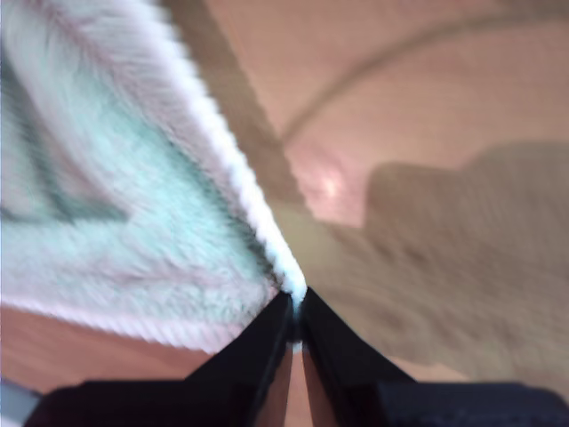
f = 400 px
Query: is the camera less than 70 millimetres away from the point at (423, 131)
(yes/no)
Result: no
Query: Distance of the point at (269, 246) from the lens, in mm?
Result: 142 millimetres
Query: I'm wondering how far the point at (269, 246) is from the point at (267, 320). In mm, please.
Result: 40 millimetres
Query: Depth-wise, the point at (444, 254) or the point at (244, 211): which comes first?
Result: the point at (444, 254)
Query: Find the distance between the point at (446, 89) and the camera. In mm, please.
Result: 110 millimetres
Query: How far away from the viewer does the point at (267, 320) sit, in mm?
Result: 105 millimetres
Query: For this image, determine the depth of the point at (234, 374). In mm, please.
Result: 80 millimetres
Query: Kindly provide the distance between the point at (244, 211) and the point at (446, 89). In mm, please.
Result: 75 millimetres
